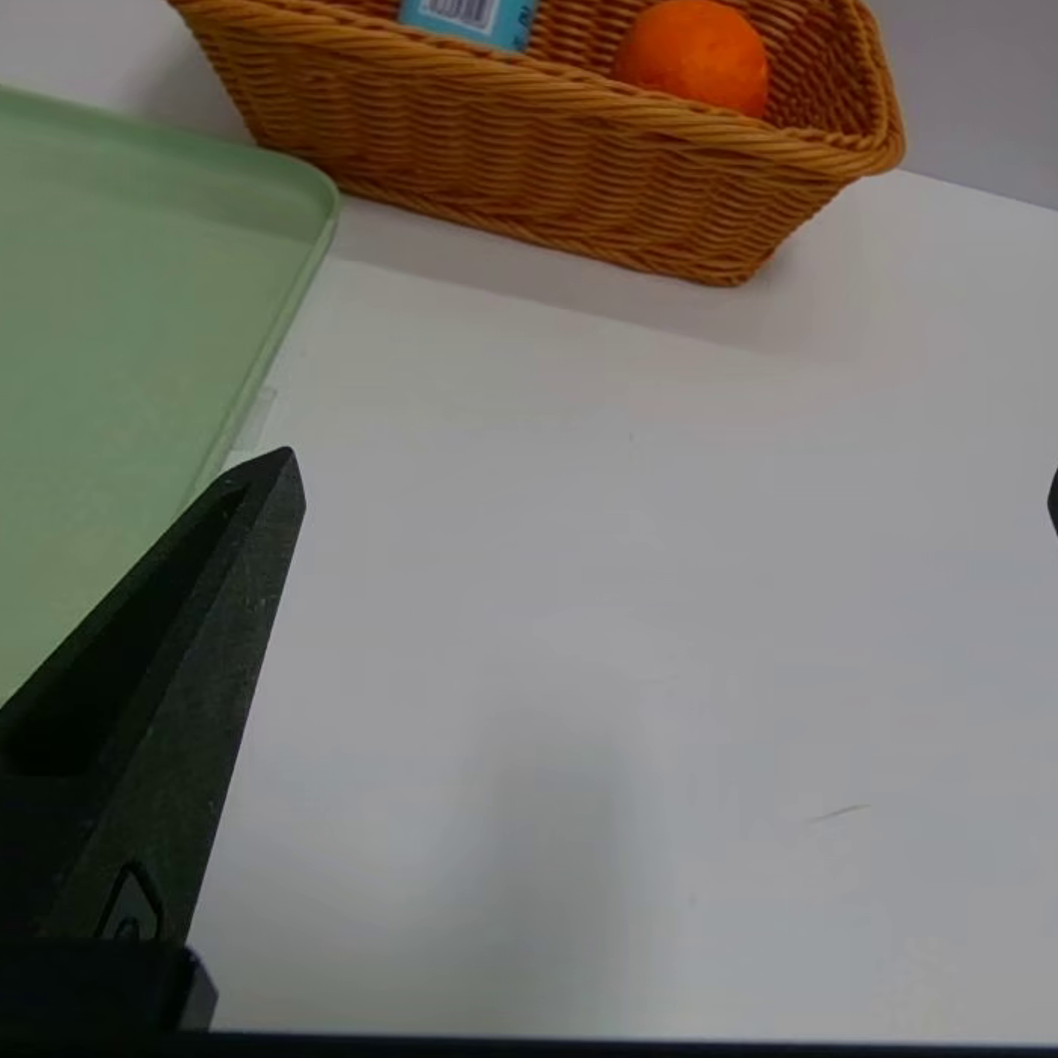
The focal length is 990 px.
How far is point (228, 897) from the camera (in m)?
0.23
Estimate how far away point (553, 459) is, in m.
0.35
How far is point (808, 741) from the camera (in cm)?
29.2
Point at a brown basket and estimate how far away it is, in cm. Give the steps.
Pixel: (497, 139)
Edge pixels: (249, 128), (901, 128)
Size in pixels = 901 - 249 = 652 px
Physical size ≈ 26.6 cm
Depth = focal length · physical size / size in pixels = 990 · 26.6 / 652 = 40.4 cm
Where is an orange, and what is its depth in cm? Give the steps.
Pixel: (692, 56)
Edge pixels: (631, 31), (767, 67)
Size in pixels = √((767 - 631)² + (67 - 31)²) = 141 px
Physical size ≈ 6.1 cm
Depth = focal length · physical size / size in pixels = 990 · 6.1 / 141 = 42.8 cm
